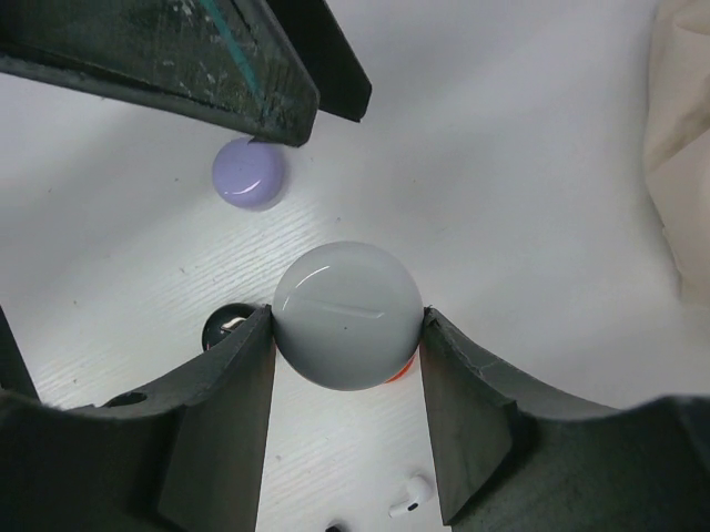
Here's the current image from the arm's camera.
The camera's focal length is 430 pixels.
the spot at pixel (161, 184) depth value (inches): 12.7
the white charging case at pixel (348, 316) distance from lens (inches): 5.1
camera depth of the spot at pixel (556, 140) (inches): 11.2
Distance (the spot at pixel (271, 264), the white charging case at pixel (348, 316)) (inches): 7.3
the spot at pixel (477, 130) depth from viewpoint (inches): 11.5
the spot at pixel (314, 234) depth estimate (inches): 12.0
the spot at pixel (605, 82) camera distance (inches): 11.1
